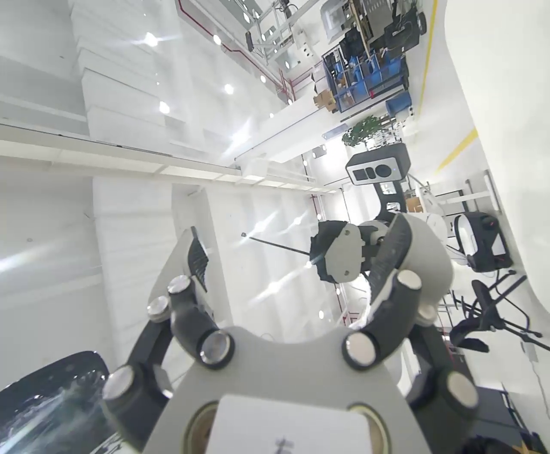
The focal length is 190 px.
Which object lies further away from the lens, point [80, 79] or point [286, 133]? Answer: point [286, 133]
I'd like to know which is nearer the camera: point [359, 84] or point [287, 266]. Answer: point [359, 84]
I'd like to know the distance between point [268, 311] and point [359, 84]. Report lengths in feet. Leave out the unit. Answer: 20.2
